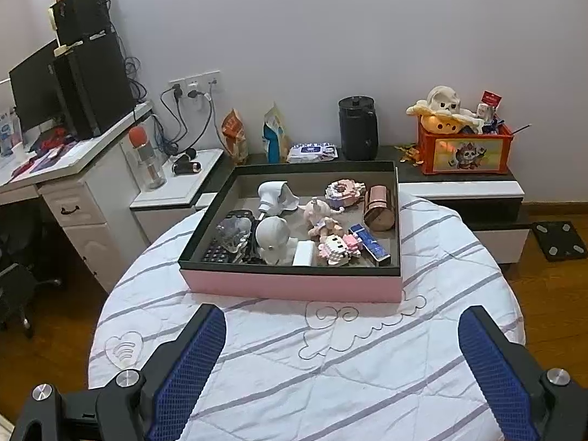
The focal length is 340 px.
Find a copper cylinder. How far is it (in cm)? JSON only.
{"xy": [379, 207], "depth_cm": 46.4}
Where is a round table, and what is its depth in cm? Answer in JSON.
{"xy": [325, 392], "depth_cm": 30.6}
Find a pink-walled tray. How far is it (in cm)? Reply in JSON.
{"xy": [292, 286], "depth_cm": 38.8}
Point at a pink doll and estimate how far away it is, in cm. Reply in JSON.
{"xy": [317, 214], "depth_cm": 47.7}
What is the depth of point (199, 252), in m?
0.444
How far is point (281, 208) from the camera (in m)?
0.524
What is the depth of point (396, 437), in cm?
26.0
